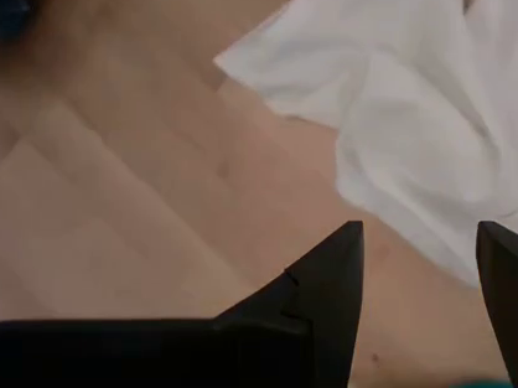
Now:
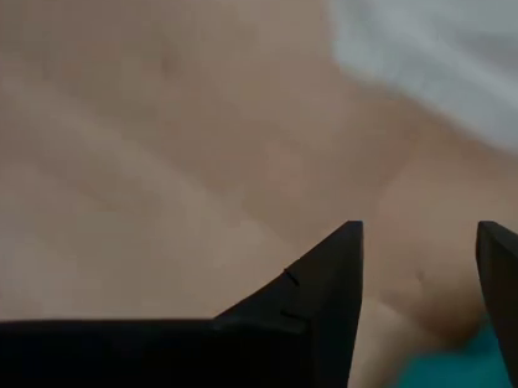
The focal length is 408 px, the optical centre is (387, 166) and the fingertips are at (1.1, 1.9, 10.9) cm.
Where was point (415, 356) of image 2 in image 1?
out of view
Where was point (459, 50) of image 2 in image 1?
[418, 201]
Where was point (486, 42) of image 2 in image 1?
[436, 198]
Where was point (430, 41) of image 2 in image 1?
[399, 191]
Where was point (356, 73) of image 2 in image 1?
[350, 202]
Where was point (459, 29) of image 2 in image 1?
[418, 186]
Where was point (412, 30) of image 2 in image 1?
[388, 182]
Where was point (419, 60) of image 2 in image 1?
[392, 202]
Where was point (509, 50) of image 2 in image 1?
[450, 206]
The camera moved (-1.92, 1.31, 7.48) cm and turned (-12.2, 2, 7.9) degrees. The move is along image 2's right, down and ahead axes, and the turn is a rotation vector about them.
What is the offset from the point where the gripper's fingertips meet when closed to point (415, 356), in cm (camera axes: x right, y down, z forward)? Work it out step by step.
In image 1: out of view, so can't triangulate
Estimated depth ≈ 21.1 cm
Right of the camera = (x − centre x) × depth / focal length = (415 − 387) × 21.1 / 408 = 1.4 cm
Down from the camera = (y − centre y) × depth / focal length = (356 − 166) × 21.1 / 408 = 9.8 cm
From the fingertips = (right, down, depth) − fingertips = (1.4, 9.8, 21.1) − (1.1, 1.9, 10.9) = (0.3, 7.9, 10.2) cm
Would closing now pinch that exact spot? no
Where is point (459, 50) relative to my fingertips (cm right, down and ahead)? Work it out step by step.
In image 1: (418, 201)
Lens distortion: small
Corrected for the turn = (418, 201) rotated by (12.2, -2, -7.9) degrees = (402, 110)
Parallax in y = 110 − 50 = 60 px
Pixels from centre = 110 − 166 = -56 px
Depth = (focal length × move down − pixels from centre × move ahead) / parallax = (408 × 1.31 − (-56) × 7.48) / 60 = (534.48 − (-418.88)) / 60 = 953.36 / 60 = 15.9 cm
Right of the camera = (x − centre x) × depth / focal length = (459 − 387) × 15.9 / 408 = 2.8 cm
Down from the camera = (y − centre y) × depth / focal length = (50 − 166) × 15.9 / 408 = -4.5 cm
From the fingertips = (right, down, depth) − fingertips = (2.8, -4.5, 15.9) − (1.1, 1.9, 10.9) = (1.7, -6.4, 5.0) cm
Would closing now pinch that exact spot? no
